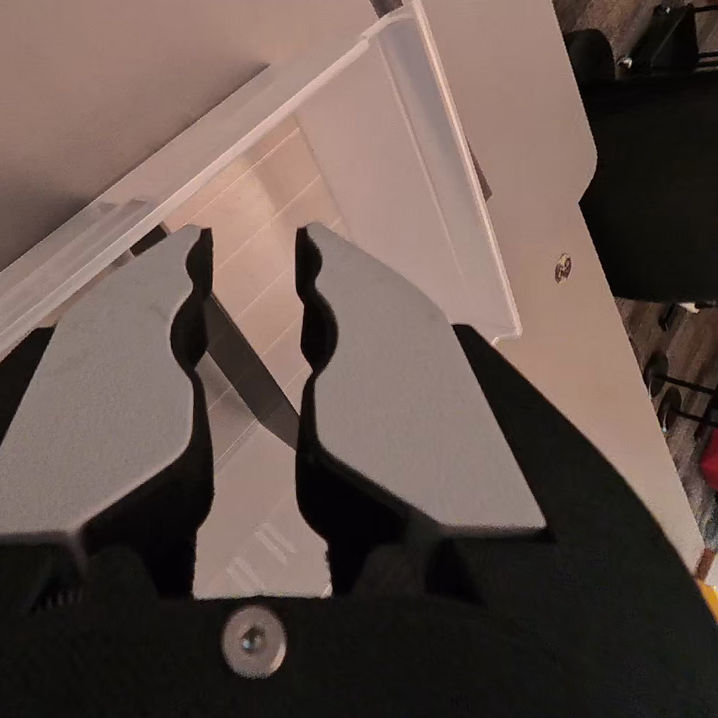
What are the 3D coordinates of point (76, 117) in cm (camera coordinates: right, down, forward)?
(-13.3, -11.4, 22.1)

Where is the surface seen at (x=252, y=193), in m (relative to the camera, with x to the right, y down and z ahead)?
(-0.065, -0.100, 0.304)

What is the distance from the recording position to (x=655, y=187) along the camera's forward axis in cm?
76.5

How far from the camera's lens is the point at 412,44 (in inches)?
9.06

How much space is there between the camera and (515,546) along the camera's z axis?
71 mm

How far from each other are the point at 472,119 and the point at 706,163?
43.5cm

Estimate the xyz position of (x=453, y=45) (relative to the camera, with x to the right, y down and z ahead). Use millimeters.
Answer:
(69, -236, 387)

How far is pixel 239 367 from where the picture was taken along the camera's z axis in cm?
29.7

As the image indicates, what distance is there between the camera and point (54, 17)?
0.200 metres

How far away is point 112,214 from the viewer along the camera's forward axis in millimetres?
203

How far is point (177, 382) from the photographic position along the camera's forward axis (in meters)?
0.082

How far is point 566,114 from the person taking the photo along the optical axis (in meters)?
0.524

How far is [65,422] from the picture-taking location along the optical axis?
2.90 inches
